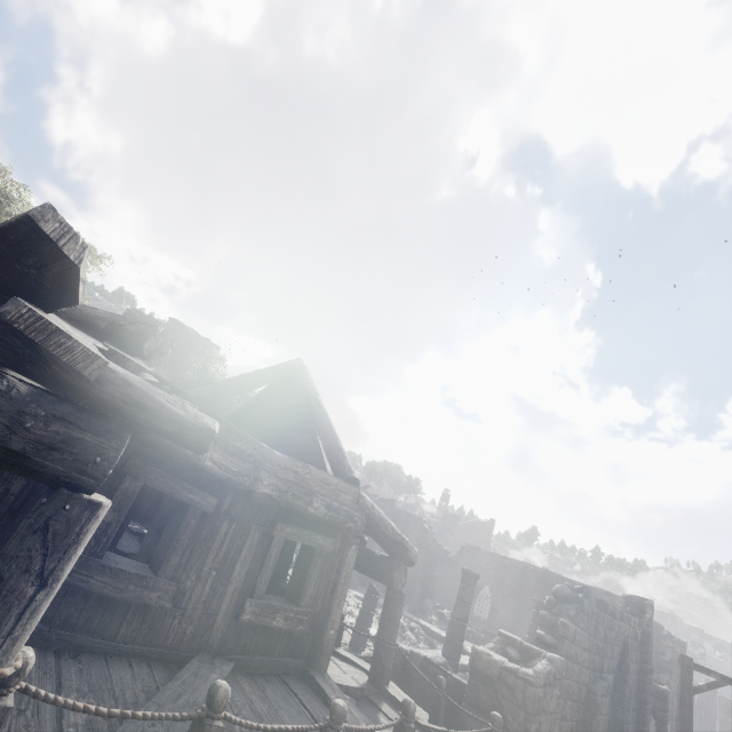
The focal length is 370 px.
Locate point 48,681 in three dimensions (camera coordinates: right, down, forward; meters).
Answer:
(-3.05, 3.02, 3.51)

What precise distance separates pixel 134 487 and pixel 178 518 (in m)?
0.81

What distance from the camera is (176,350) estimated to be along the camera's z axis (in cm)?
2659

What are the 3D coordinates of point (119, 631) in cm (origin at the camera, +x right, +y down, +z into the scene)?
(-300, 324, 445)

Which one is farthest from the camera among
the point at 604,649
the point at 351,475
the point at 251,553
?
the point at 604,649

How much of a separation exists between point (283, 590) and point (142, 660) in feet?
9.28

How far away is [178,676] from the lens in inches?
169

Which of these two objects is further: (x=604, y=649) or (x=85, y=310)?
(x=604, y=649)

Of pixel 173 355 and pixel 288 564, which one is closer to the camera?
pixel 288 564

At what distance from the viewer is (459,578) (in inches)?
1465

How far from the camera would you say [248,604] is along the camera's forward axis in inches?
214

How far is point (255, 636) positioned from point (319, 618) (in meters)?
1.22

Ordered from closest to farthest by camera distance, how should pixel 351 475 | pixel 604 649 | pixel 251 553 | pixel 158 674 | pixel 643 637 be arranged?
pixel 158 674
pixel 251 553
pixel 351 475
pixel 604 649
pixel 643 637

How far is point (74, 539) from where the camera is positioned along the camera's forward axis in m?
2.56

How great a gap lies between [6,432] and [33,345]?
0.58 metres

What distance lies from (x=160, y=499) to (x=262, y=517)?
30.5 ft

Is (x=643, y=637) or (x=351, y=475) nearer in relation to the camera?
(x=351, y=475)

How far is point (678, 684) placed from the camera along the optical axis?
24.8 meters

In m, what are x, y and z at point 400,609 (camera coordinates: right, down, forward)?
(0.74, 5.17, 7.78)

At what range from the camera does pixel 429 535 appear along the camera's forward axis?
31.2 metres

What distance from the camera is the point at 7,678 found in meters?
2.32

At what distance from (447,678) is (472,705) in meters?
0.90

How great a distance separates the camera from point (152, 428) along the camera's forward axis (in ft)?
9.41
